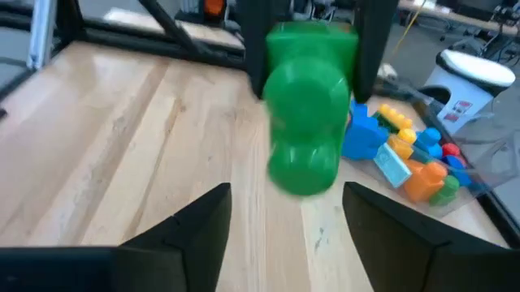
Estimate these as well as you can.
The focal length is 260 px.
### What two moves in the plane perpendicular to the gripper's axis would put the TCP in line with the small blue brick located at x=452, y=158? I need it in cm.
Right 27.9 centimetres / down 10.0 centimetres.

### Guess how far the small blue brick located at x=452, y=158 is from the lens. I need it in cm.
39.4 centimetres.

